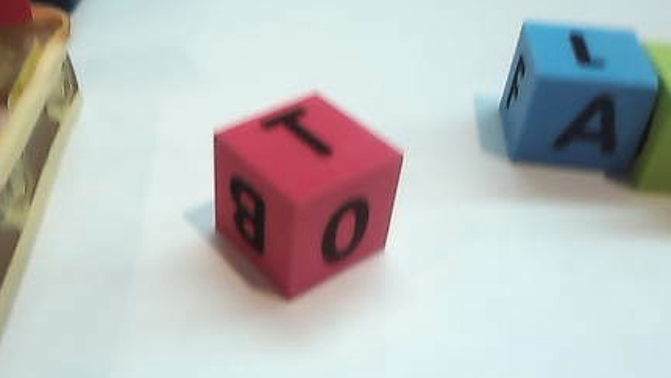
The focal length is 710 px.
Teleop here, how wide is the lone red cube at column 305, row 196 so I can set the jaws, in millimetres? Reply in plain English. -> The estimated width of the lone red cube at column 305, row 196 is 79mm.
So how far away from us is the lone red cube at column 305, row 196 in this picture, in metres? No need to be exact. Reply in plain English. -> The z-distance from the camera to the lone red cube at column 305, row 196 is 0.24m.
